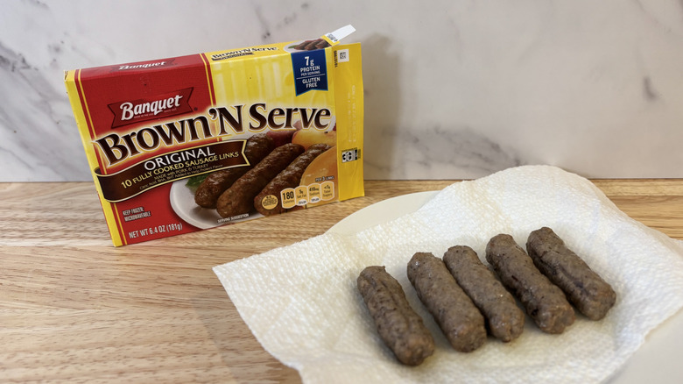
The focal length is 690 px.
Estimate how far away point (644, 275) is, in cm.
40.4
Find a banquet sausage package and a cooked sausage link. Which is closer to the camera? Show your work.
Banquet sausage package: at (222, 133), depth ≈ 47.3 cm
Cooked sausage link: at (395, 316), depth ≈ 38.4 cm
Compare the depths: 38.4 < 47.3
Answer: cooked sausage link
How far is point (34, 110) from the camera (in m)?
0.52
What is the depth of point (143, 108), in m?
0.45
